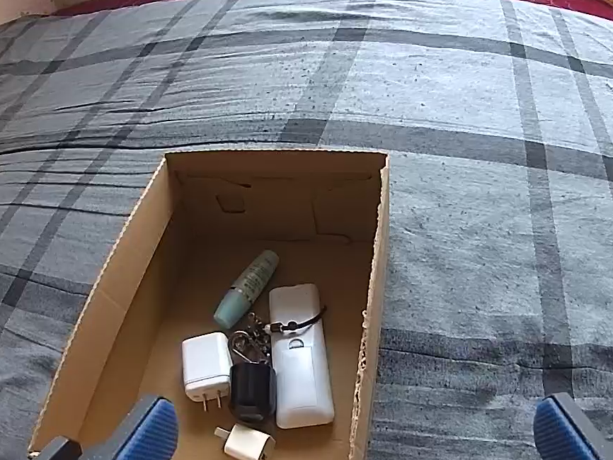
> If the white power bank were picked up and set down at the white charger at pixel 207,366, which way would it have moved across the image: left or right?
left
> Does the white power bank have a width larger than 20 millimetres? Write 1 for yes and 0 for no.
1
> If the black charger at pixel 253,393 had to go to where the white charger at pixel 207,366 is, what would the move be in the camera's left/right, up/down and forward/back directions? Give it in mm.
46 millimetres left, then 14 millimetres up, then 25 millimetres forward
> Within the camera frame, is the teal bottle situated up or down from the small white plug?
up
